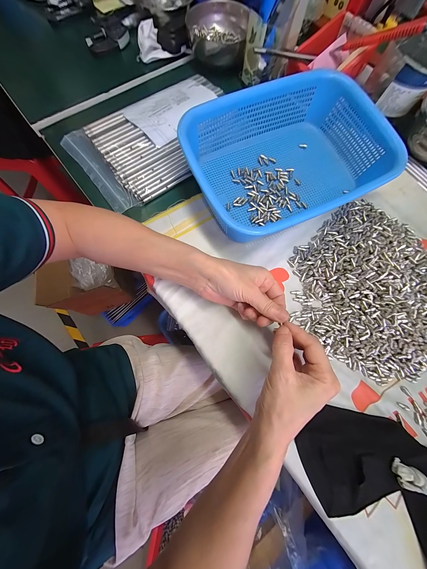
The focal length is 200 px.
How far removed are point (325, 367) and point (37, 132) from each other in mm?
576

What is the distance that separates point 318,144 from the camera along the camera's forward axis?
352 millimetres

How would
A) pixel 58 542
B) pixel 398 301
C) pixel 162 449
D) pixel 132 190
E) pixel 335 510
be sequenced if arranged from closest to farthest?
pixel 58 542
pixel 335 510
pixel 398 301
pixel 132 190
pixel 162 449

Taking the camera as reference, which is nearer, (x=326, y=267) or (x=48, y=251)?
(x=48, y=251)

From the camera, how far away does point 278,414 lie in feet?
0.580

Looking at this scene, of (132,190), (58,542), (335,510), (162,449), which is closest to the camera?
(58,542)

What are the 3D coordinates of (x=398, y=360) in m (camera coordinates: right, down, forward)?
(0.239, 0.098, 0.258)

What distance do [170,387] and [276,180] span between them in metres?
0.451

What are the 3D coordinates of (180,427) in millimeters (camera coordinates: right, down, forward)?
(-71, 304, 423)

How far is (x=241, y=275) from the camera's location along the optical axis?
0.220 metres

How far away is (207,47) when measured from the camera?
0.368 metres

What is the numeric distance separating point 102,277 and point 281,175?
0.640m

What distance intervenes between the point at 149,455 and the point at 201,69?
2.526ft

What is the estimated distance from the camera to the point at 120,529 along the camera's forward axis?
0.996 ft

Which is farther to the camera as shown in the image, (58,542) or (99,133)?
(99,133)

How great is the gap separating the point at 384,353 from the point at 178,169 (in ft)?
1.313

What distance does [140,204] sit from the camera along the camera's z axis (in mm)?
316

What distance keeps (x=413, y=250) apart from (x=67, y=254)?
1.602ft

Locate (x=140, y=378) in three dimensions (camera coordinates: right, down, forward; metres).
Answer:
(-0.146, 0.189, 0.399)

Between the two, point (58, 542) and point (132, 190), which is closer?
point (58, 542)

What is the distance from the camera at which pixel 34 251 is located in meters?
0.216

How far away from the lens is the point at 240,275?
0.723 ft

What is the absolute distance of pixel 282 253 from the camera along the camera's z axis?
0.304 metres
